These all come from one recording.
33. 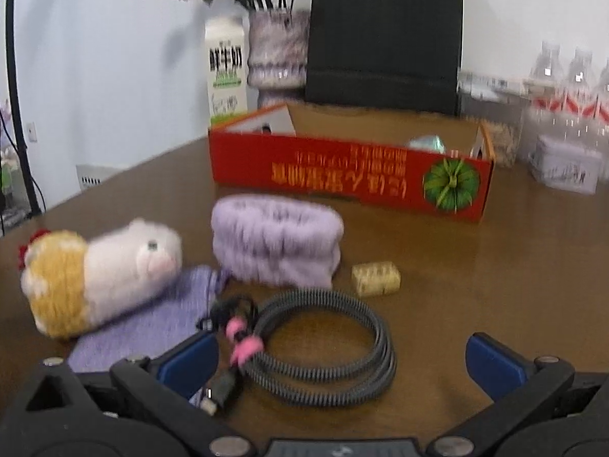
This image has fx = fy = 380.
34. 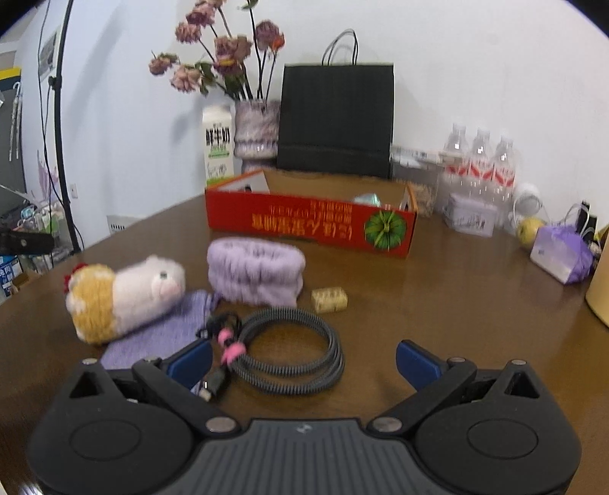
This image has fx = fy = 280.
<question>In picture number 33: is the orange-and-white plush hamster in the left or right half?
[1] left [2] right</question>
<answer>1</answer>
